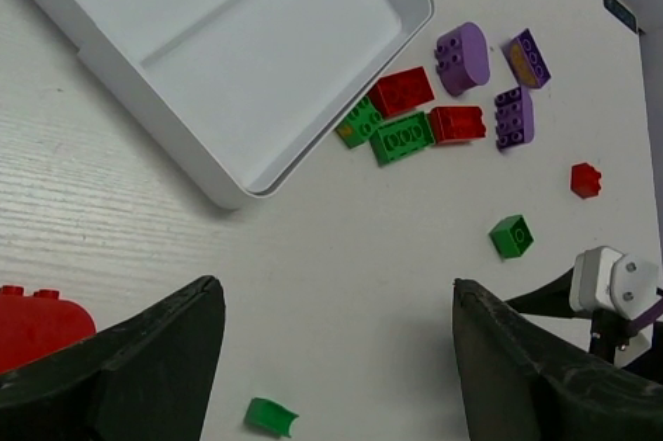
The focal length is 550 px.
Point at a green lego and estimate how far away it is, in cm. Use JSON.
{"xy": [511, 236], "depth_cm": 53.2}
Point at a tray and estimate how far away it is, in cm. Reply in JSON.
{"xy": [236, 13], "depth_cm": 39.2}
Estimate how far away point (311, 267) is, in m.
0.406
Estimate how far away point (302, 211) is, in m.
0.409
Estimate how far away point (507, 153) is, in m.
0.589
